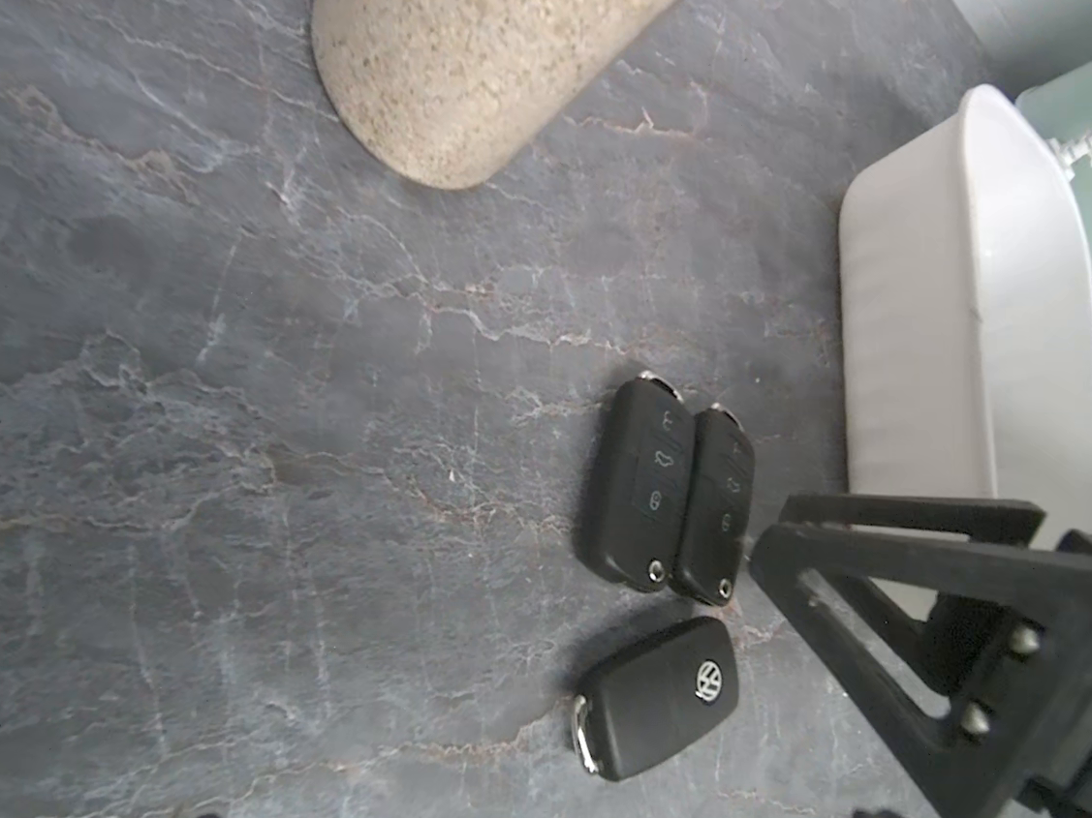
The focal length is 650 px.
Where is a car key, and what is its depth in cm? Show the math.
Position in the image: (660, 694)
Edge pixels: (630, 647), (681, 749)
Size in the image = √((681 − 630)² + (749 − 647)²) = 114 px
Real size ≈ 3.5 cm
Depth = focal length × real size / size in the image = 650 × 3.5 / 114 = 20.0 cm
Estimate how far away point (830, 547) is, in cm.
17.4
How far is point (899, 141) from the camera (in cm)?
38.4
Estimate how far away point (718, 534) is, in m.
0.22
